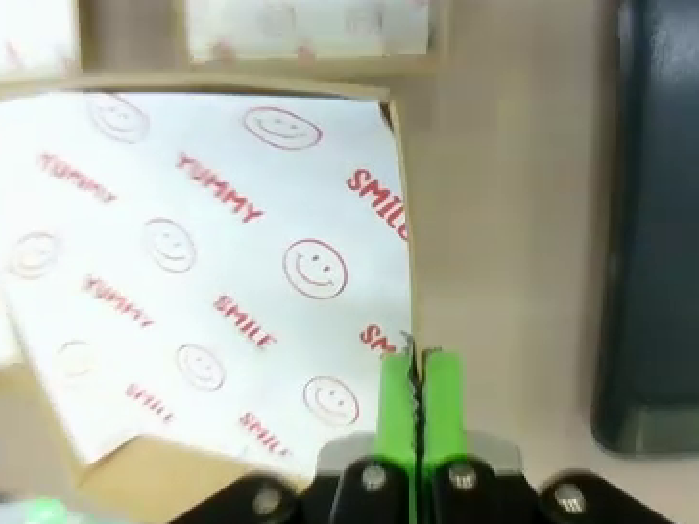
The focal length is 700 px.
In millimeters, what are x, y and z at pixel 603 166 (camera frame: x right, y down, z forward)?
(131, -49, 339)

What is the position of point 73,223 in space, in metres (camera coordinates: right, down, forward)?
(-0.068, -0.009, 0.163)

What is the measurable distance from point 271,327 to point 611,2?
247mm

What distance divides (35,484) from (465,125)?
17.07 inches

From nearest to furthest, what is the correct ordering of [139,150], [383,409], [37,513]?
[383,409], [139,150], [37,513]

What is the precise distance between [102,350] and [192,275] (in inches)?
1.60

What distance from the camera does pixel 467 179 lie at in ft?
1.165

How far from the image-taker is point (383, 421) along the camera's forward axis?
0.128m

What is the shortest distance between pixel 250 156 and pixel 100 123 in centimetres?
3.8

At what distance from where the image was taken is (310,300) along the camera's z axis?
162 millimetres

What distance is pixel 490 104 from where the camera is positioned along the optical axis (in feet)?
1.108

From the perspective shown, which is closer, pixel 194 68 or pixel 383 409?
pixel 383 409

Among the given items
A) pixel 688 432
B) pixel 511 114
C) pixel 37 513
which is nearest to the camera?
pixel 511 114

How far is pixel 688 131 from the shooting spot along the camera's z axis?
31.8cm

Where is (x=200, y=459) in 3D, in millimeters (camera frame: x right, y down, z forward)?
(-44, 59, 198)

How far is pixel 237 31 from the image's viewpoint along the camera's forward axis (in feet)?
1.127

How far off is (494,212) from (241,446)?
0.704 feet

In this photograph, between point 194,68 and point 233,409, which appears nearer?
point 233,409

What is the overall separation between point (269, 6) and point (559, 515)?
0.300 metres

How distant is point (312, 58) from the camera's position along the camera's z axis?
1.130ft

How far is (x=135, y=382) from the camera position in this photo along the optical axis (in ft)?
0.611

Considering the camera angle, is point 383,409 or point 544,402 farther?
point 544,402

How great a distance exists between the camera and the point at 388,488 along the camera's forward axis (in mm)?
106
